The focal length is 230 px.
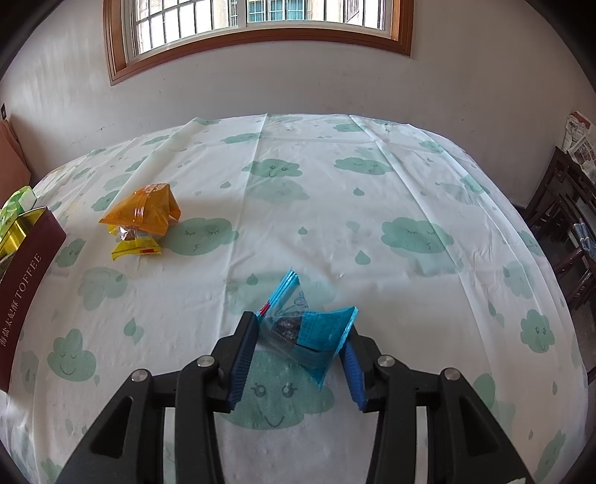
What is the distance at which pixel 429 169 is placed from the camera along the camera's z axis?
26.0 cm

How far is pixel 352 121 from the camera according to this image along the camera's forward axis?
37.7 centimetres

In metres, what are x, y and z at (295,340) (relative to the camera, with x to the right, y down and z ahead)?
(0.001, 0.038, 0.100)

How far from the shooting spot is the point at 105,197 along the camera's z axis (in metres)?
0.230

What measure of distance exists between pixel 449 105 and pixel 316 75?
70.0 cm

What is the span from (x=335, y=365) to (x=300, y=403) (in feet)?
0.091

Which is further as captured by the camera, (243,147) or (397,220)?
(243,147)

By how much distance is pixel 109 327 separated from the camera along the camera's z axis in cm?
11.9

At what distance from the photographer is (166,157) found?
0.281m

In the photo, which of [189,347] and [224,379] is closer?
[224,379]

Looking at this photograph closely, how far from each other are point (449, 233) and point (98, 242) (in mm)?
350

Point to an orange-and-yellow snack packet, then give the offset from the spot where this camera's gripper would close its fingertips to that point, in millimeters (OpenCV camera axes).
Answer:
[141, 220], offset (-121, -66, 21)

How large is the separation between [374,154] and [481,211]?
16.0 centimetres

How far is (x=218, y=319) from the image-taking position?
0.424 ft

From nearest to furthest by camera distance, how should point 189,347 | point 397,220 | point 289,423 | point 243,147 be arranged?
point 289,423 < point 189,347 < point 397,220 < point 243,147

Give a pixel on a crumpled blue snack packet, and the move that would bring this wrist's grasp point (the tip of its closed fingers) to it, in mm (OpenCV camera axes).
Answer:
(313, 331), offset (8, -4, -33)

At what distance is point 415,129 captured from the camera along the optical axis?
1.236 feet

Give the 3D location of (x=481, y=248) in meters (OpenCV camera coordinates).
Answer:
(0.180, -0.008, 0.165)

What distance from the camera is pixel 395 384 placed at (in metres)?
0.061

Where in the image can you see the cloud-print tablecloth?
(335, 208)
